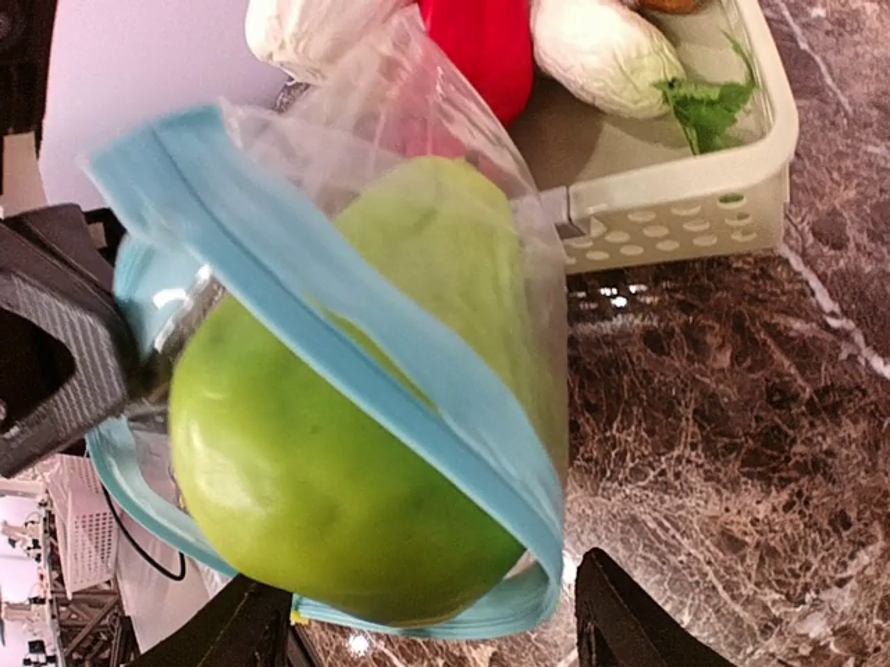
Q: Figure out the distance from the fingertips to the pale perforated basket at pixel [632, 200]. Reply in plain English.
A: About 10.0 cm.
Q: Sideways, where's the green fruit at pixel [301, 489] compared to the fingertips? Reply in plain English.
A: For the green fruit at pixel [301, 489]: 1.7 cm left.
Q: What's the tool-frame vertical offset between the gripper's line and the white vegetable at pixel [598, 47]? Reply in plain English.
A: Moving 12.3 cm up aligns it.
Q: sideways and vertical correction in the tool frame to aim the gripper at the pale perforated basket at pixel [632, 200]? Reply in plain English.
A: Aligning the claw with the pale perforated basket at pixel [632, 200] in the end effector's frame takes 5.0 cm right and 7.0 cm up.
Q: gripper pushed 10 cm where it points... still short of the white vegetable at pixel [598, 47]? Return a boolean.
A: true
